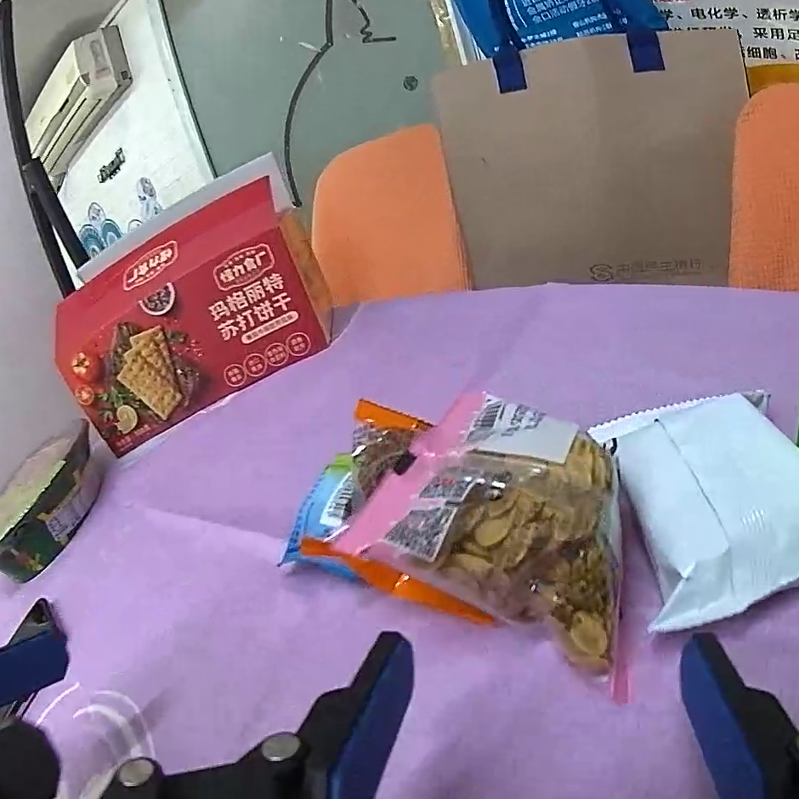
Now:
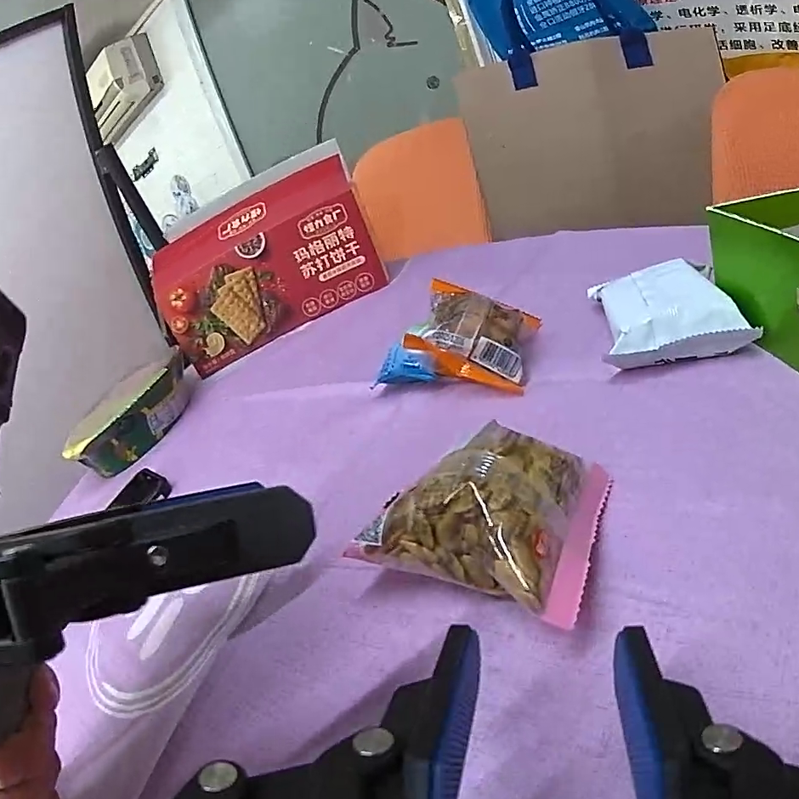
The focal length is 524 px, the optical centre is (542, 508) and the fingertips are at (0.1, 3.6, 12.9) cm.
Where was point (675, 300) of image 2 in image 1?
[755, 494]
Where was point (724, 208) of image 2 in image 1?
out of view
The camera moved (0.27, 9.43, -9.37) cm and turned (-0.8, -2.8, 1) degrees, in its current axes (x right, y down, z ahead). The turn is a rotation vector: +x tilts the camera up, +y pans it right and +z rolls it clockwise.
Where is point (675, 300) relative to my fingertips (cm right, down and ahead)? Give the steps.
Match in image 1: (755, 494)
Lens distortion: too large to triangulate
Depth: about 23.9 cm
Right of the camera: about 6.6 cm
Down from the camera: about -10.3 cm
From the fingertips = (right, down, depth) - fingertips = (6.6, -10.3, 23.9) - (0.1, 3.6, 12.9) = (6.5, -13.9, 11.0) cm
Would the fingertips close on that exact spot? no
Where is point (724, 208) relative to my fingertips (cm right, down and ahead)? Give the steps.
Match in image 1: out of view, so can't triangulate
Depth: about 22.3 cm
Right of the camera: about 9.2 cm
Down from the camera: about -15.3 cm
From the fingertips = (right, down, depth) - fingertips = (9.2, -15.3, 22.3) - (0.1, 3.6, 12.9) = (9.1, -18.9, 9.4) cm
Would the fingertips close on that exact spot? no
